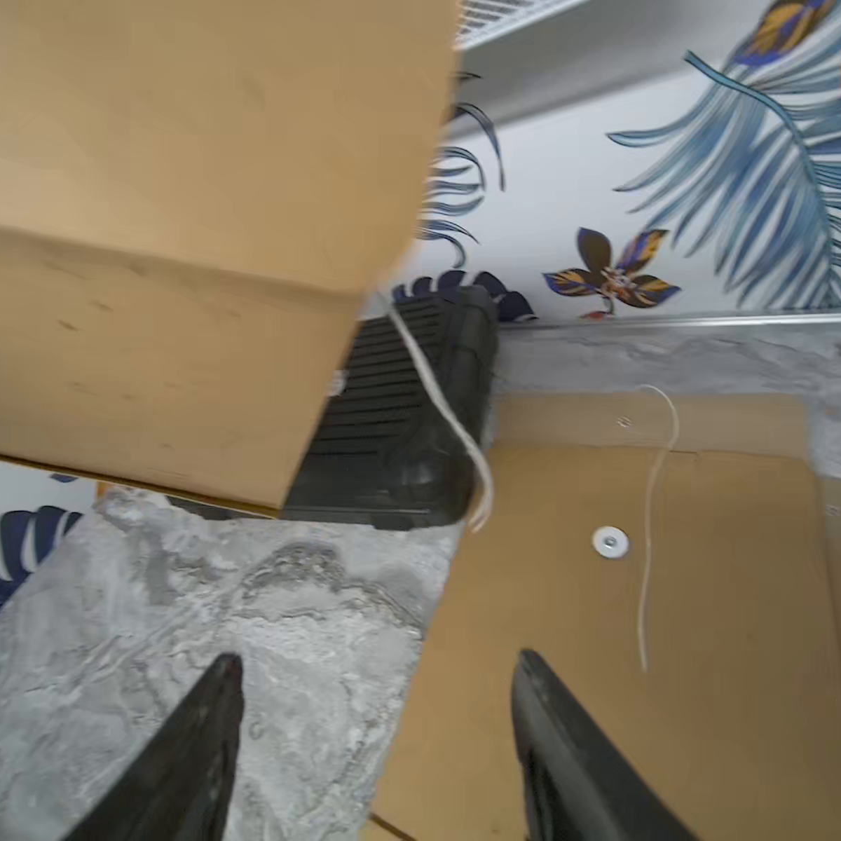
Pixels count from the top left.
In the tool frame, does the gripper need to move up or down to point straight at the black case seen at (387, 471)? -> down
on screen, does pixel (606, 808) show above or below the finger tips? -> below
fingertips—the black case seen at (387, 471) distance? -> approx 12.3 inches
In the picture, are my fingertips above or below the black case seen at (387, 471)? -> below
